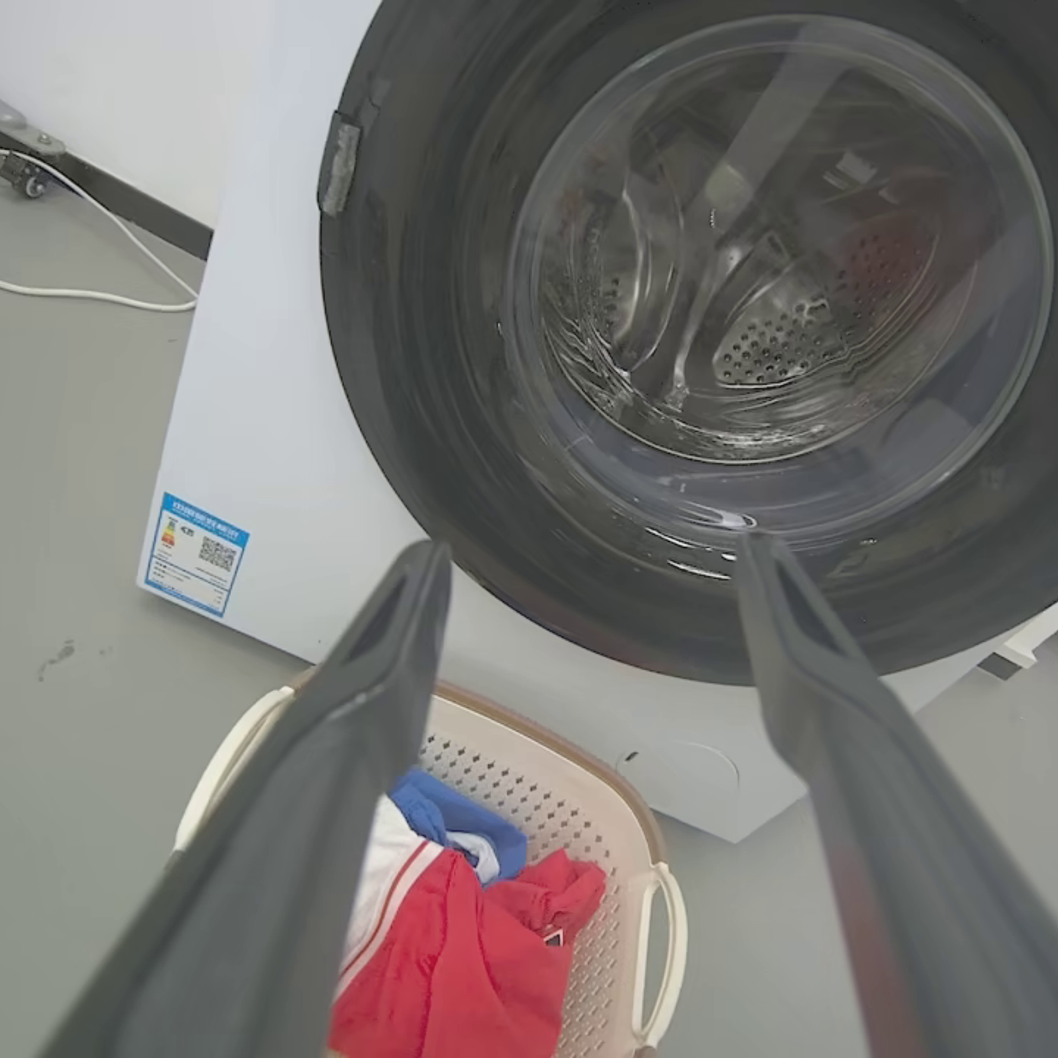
Edge to edge, how wide is the blue sticker at (197,548)? A rough figure will do. Answer in a sentence.
The breadth of the blue sticker at (197,548) is about 7 cm.
how far away is the blue sticker at (197,548) from the camera in this shot
A rough figure will do. Answer in a sentence.
The depth at the blue sticker at (197,548) is 56 cm.
Estimate how far from the lens the washing machine at (863,276) is. A rough figure will do. Answer in a sentence.
Looking through the camera, the washing machine at (863,276) is about 44 cm away.
